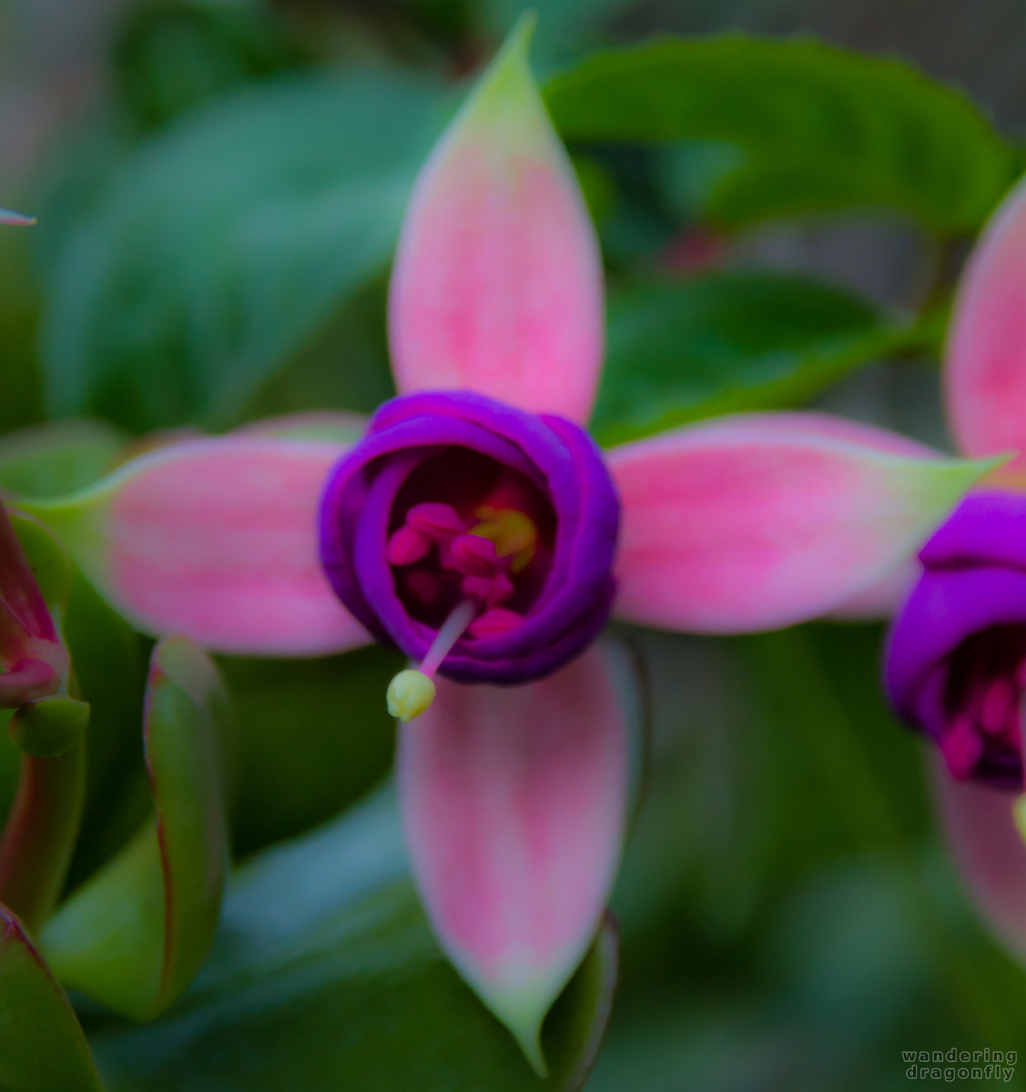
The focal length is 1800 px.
The surface at x=708, y=572 — depth?
Answer:
10.3 centimetres
Camera-to-pink tipped petal at x=517, y=828 range?
Answer:
10.4 centimetres
distance camera the purple petal tube at x=470, y=485
Answer:
10.5 centimetres
Is the camera more than 30 centimetres away from the green leaf at x=798, y=126? Yes or no?
Answer:
No
